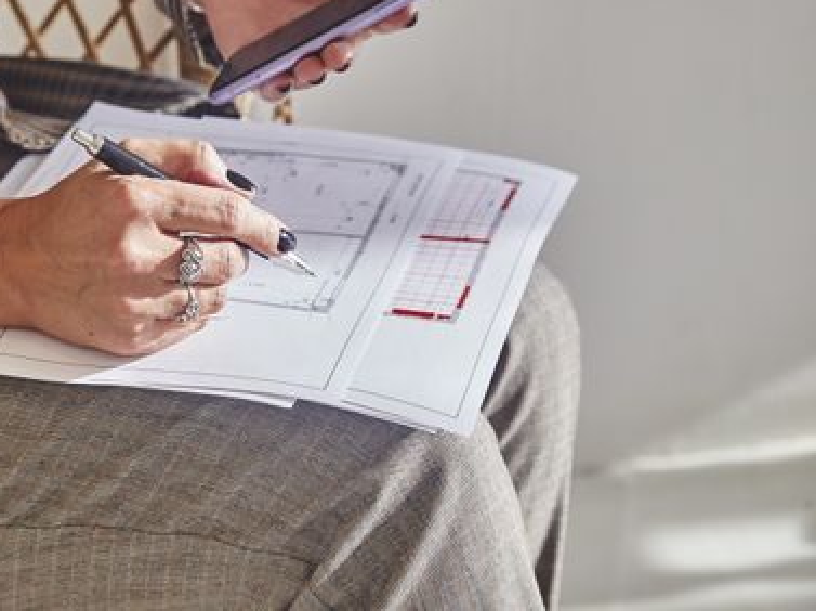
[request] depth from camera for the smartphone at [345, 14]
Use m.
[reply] 1.100 metres
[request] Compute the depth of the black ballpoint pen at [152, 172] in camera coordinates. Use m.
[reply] 1.036 metres
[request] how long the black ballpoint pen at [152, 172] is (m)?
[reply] 0.131 metres
